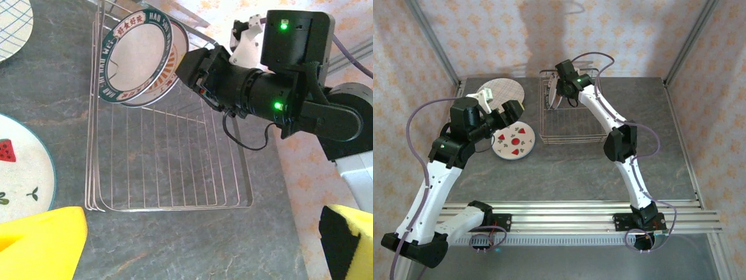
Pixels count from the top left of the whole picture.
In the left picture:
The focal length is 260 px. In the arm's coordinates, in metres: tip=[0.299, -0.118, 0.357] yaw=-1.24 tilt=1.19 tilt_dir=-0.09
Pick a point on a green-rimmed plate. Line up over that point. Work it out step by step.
Green-rimmed plate: pixel (133, 48)
Spot straight below the gripper: (1, 264)
Offset right in the image ≈ 0.066 m
Offset up in the image ≈ 0.339 m
Image right, in the arm's axes = (cos(yaw), sin(yaw)) = (cos(-1.24), sin(-1.24)) = (0.325, -0.946)
Image up, in the arm's axes = (-sin(yaw), cos(yaw)) = (0.946, 0.325)
Move = offset right · image right + offset up · image up = 0.066 · (0.325, -0.946) + 0.339 · (0.946, 0.325) = (0.342, 0.048) m
New position = tip + move = (0.299, -0.118) + (0.342, 0.048) = (0.641, -0.070) m
Length of the move = √(0.342² + 0.048²) = 0.345 m
Lined up to begin with (within 0.02 m)? 0.345 ≥ 0.02, so no
